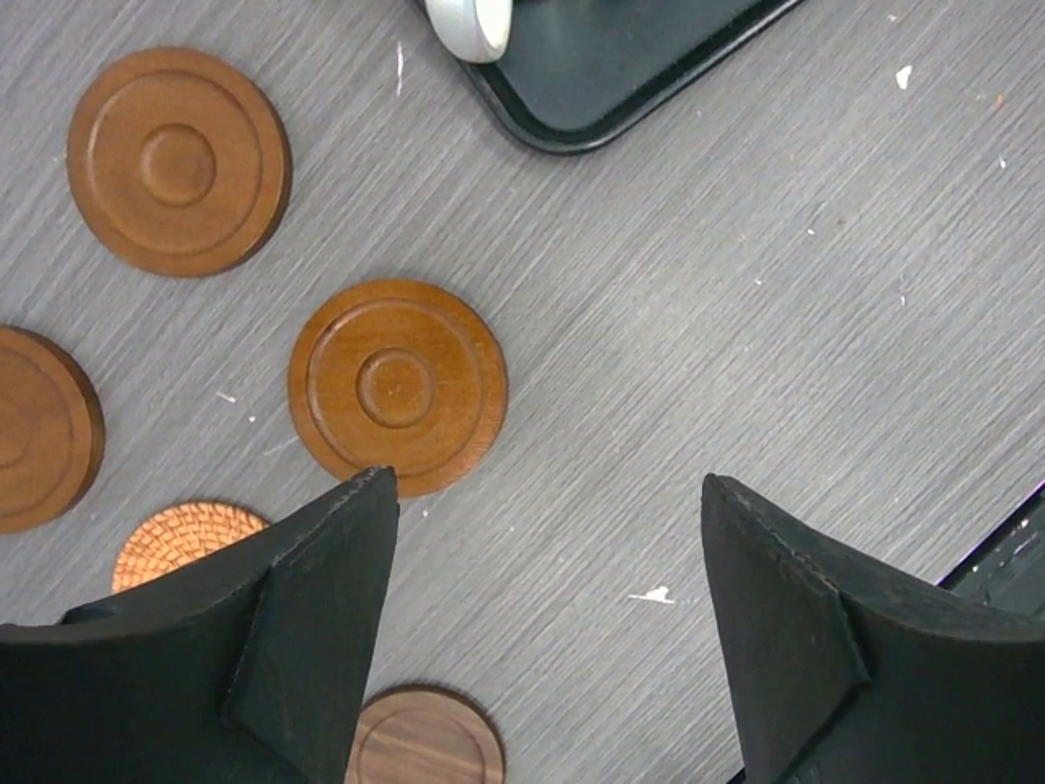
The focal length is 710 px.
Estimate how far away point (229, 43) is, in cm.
34.4
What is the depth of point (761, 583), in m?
0.104
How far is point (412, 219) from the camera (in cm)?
35.0
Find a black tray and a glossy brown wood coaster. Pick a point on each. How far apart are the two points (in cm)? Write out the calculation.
Black tray: pixel (603, 56), depth: about 33.5 cm
Glossy brown wood coaster: pixel (175, 131), depth: about 34.3 cm
Difference in the image plane: about 21.2 cm
Depth difference = 34.3 - 33.5 = 0.8 cm
Distance = sqrt(difference in the image plane^2 + depth difference^2) = sqrt(21.2^2 + 0.8^2) = 21.2 cm
